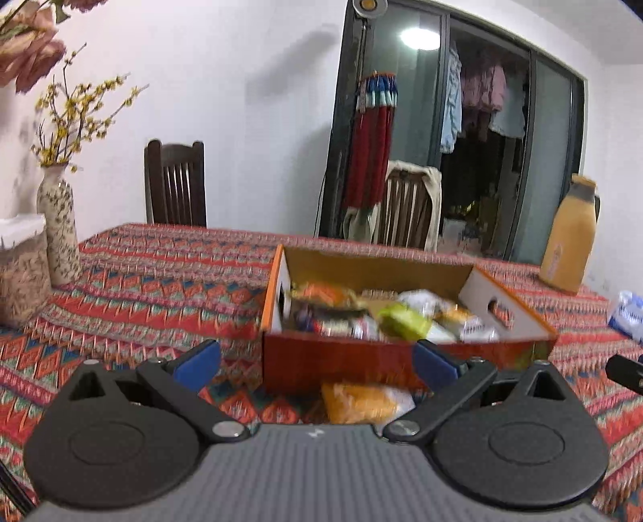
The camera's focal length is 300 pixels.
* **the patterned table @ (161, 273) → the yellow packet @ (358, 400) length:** 383 millimeters.
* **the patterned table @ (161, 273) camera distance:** 451 millimeters.
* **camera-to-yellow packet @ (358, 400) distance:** 219 millimeters.
